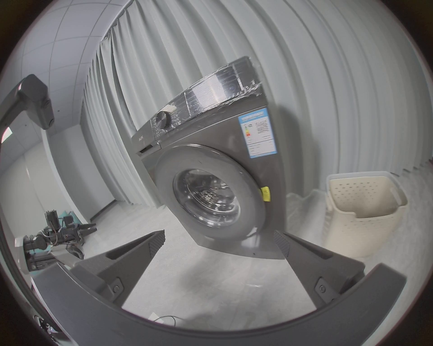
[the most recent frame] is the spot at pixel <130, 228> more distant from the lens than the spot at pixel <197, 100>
yep
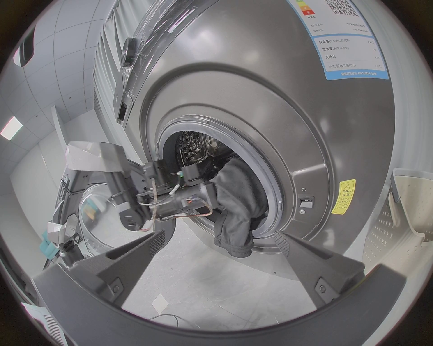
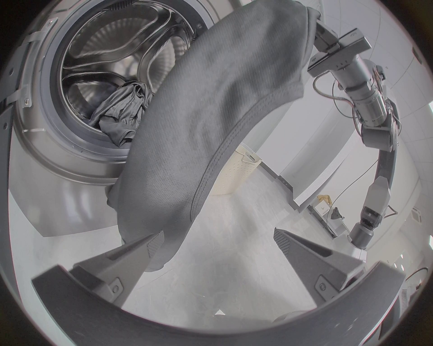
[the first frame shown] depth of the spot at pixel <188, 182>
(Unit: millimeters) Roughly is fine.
542 mm
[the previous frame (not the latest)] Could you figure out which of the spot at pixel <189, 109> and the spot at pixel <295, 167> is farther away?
the spot at pixel <189, 109>
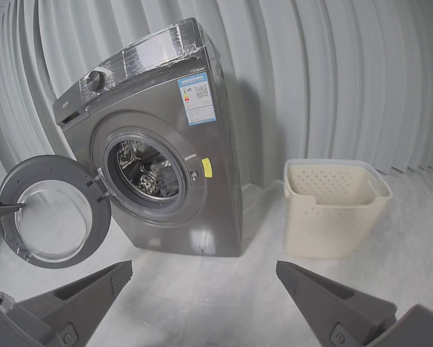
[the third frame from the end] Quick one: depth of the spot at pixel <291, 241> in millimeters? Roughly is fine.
69 mm
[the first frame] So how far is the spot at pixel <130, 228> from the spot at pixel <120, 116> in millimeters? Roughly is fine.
1488 mm
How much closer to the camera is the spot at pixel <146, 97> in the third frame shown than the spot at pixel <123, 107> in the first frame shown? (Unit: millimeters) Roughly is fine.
744 mm
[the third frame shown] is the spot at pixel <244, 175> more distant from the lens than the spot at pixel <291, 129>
nope
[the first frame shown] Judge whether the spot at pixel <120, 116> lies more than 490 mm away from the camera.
yep
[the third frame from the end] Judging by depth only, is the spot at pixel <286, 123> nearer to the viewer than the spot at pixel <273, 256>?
yep
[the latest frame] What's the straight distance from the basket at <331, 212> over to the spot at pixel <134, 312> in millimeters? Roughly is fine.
859 mm
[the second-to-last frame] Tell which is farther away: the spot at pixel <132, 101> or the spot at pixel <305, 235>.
the spot at pixel <305, 235>
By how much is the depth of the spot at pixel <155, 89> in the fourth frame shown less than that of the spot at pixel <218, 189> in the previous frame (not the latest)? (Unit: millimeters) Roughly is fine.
439 mm
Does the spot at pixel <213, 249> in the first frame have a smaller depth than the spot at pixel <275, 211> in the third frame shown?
yep
